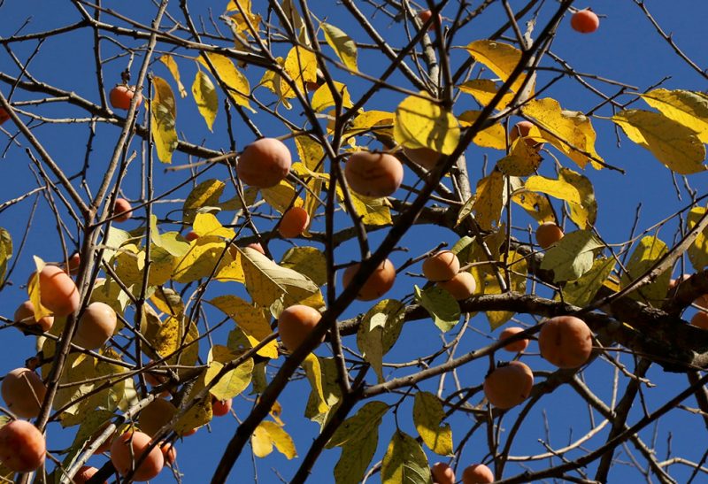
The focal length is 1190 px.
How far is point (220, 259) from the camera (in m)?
1.365
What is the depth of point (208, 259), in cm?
140.6
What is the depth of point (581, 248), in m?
1.452
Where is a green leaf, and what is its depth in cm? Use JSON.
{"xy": [432, 423], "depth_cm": 138.6}
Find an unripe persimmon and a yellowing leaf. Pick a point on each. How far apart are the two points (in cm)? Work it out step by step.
Unripe persimmon: pixel (373, 173), depth ≈ 113.5 cm
Yellowing leaf: pixel (164, 119), depth ≈ 139.0 cm
Offset across the image ≈ 25.3 cm
Depth offset = 139.0 − 113.5 = 25.5 cm
Straight-line distance = √(offset across the image² + depth offset²) = √(25.3² + 25.5²) = 35.9 cm
